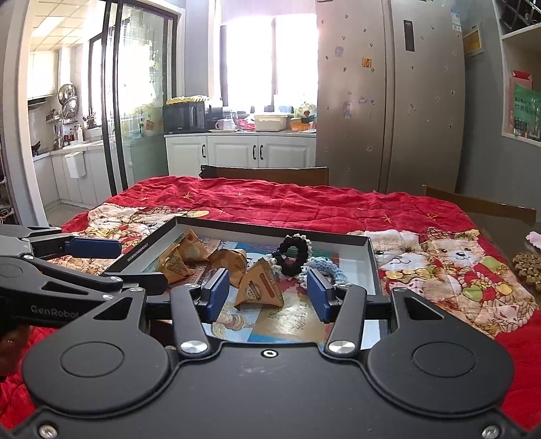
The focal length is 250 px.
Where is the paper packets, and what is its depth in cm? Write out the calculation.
Location: (259, 285)
Endpoints: (259, 304), (261, 258)
Apparent size = √((261 - 259)² + (304 - 258)²) = 46 px
True size ≈ 5.0 cm
Depth = focal length × true size / apparent size = 250 × 5.0 / 46 = 27.2 cm
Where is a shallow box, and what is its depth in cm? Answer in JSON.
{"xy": [370, 257], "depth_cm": 31.5}
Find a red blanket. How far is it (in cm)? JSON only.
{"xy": [304, 203], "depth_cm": 56.3}
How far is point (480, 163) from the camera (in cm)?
100.6
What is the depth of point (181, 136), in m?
2.020
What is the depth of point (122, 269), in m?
0.294
